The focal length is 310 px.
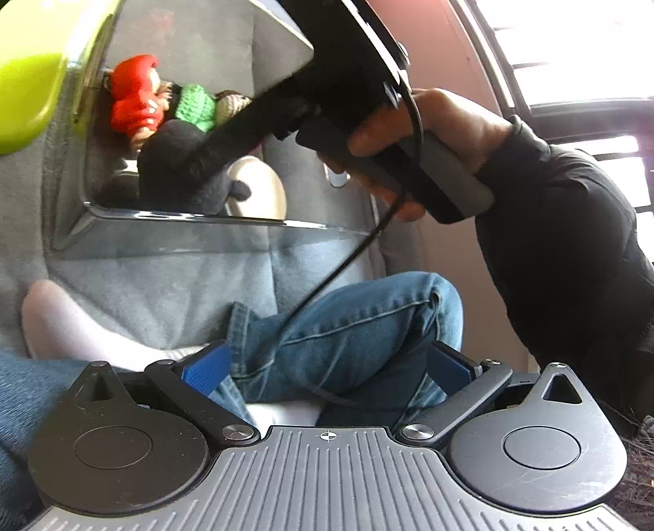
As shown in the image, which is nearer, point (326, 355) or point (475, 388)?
point (475, 388)

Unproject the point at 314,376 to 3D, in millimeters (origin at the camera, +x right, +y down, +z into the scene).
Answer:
(-16, 103, 299)

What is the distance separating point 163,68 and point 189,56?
0.164 feet

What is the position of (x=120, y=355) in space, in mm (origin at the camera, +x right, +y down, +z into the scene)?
(-168, 65, 199)

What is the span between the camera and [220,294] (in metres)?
0.306

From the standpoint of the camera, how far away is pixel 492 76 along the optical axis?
0.508 meters

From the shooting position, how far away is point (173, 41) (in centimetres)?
24.6

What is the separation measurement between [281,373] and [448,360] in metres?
0.205

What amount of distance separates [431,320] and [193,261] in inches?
10.30

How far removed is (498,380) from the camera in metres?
0.082

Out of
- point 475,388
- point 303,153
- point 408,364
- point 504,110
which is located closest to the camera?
point 475,388

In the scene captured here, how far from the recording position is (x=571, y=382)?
71 mm

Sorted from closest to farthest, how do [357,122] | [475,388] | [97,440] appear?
1. [97,440]
2. [475,388]
3. [357,122]

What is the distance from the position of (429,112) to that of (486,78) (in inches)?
22.37

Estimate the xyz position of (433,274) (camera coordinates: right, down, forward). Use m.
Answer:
(0.129, 0.000, 0.372)

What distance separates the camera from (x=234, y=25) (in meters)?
0.328

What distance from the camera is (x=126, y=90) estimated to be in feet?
0.564

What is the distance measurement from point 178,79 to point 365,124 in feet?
0.853

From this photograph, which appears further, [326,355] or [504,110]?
[504,110]

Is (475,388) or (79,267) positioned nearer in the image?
(475,388)

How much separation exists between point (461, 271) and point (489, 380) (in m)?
0.561

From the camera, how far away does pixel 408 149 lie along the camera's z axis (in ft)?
0.481

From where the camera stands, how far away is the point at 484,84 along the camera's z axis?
0.502 m
